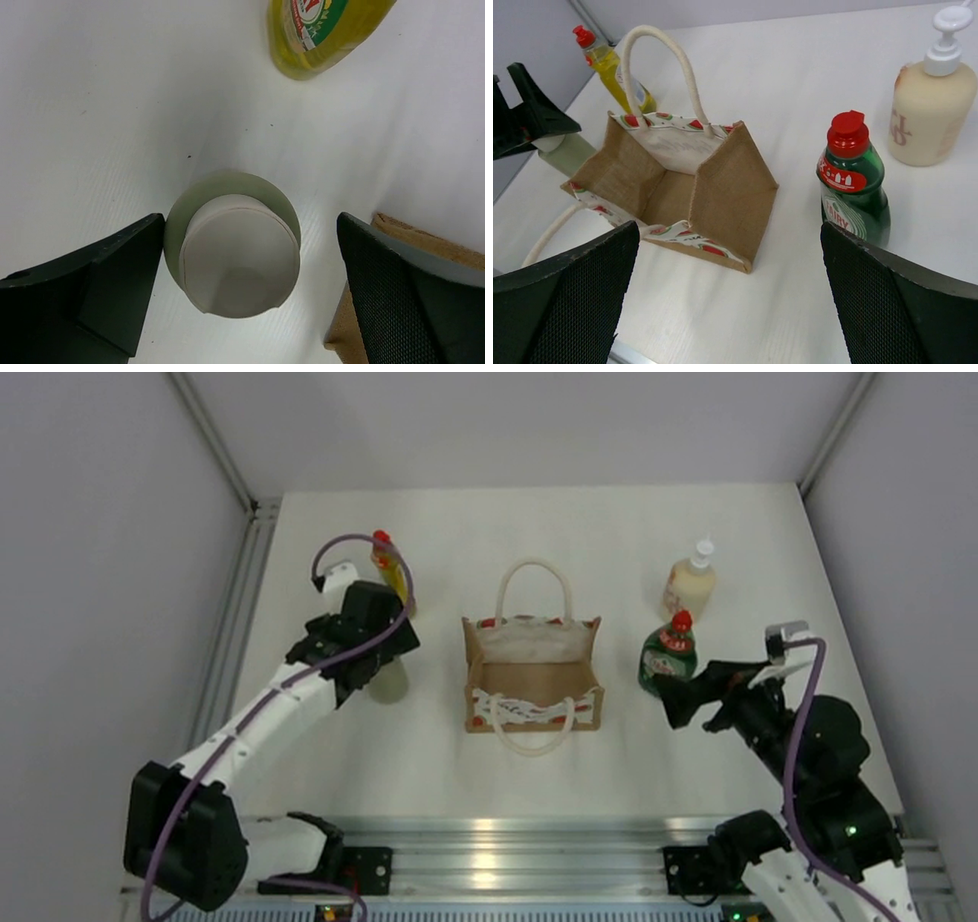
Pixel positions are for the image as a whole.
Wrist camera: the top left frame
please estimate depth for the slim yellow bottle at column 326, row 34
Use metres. 0.18 m.
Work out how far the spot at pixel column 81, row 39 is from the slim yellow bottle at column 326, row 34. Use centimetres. 20 cm.
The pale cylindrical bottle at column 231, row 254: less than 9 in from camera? Yes.
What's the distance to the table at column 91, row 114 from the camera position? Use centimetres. 25 cm.
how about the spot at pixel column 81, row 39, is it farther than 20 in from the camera No.
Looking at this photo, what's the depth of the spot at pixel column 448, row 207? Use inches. 12 in.
